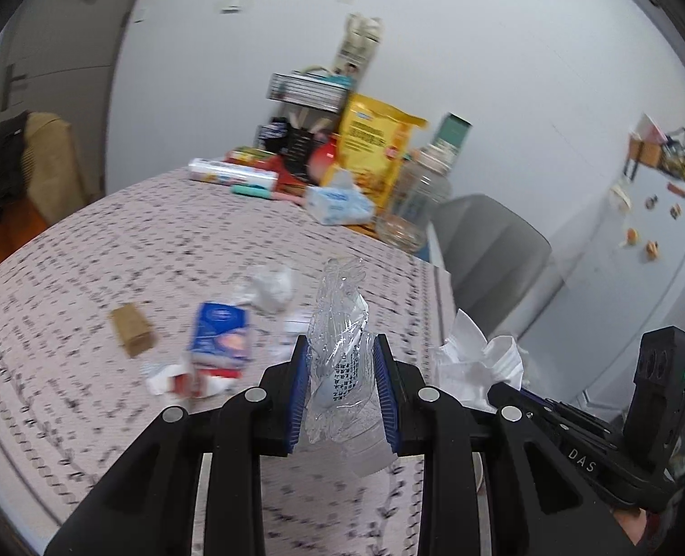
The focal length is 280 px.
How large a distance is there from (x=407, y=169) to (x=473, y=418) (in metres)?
0.532

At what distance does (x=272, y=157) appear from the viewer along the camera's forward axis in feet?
2.027

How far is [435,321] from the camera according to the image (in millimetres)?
429

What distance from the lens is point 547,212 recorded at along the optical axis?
34.04 inches

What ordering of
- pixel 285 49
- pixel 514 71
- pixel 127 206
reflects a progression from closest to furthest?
pixel 127 206 → pixel 514 71 → pixel 285 49

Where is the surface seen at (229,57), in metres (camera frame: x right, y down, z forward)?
(-0.469, -0.921, 0.813)

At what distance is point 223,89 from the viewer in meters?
0.896

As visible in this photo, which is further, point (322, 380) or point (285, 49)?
point (285, 49)

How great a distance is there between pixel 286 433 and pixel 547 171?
1166mm

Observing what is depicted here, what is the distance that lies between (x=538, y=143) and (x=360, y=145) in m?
0.707

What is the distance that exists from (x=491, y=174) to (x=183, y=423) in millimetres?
1083

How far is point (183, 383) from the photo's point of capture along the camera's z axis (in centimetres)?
19.0

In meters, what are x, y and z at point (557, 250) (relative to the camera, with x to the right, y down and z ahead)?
(0.879, -0.109, 0.884)

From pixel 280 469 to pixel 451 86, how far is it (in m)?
1.082

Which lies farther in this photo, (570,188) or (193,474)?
(570,188)

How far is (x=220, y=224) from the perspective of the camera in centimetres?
43.3

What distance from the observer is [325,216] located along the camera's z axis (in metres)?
0.540

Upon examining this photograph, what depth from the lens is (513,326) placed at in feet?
3.800

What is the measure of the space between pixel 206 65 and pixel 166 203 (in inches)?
36.75

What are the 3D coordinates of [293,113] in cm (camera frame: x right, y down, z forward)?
(-15.8, -53.4, 78.0)

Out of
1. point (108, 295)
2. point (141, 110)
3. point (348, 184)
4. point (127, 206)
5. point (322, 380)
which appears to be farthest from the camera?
point (141, 110)

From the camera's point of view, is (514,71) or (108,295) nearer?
(108,295)

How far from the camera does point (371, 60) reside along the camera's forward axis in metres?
0.754
